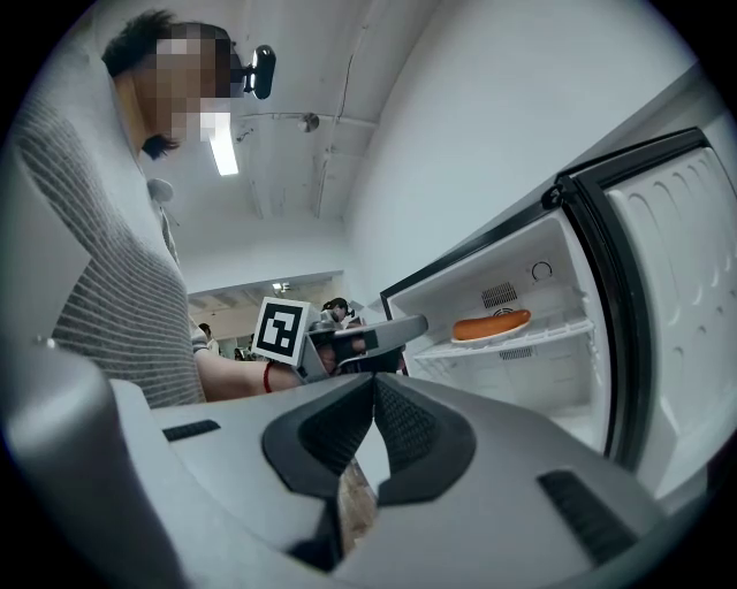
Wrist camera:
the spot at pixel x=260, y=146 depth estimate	140.9 cm
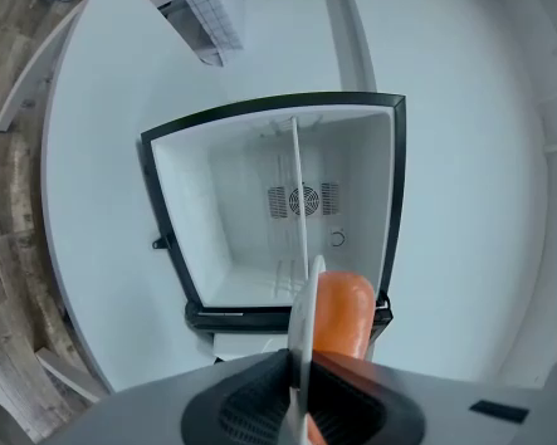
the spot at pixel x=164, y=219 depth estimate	36.5 cm
